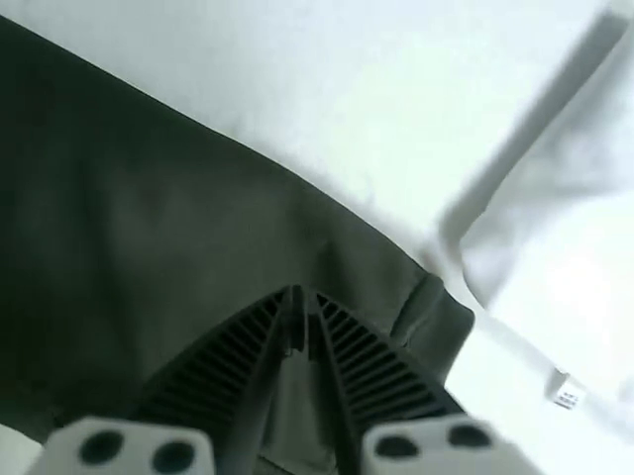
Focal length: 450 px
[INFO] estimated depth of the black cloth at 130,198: 192 mm
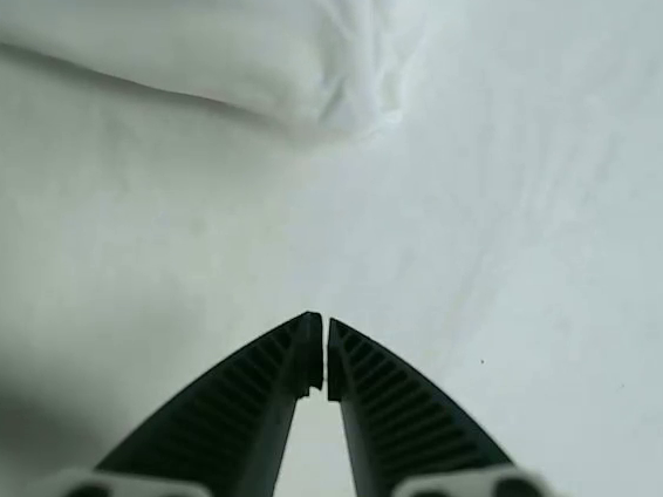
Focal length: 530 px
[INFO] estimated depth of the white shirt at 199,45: 162 mm
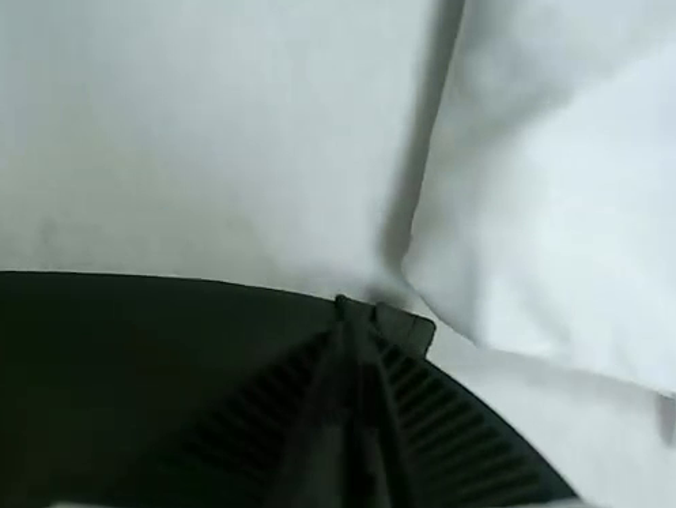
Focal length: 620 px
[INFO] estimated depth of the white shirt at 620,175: 172 mm
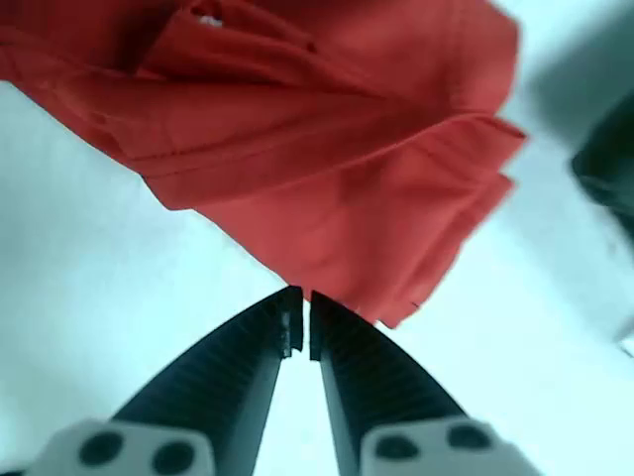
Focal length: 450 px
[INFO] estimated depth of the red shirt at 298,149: 156 mm
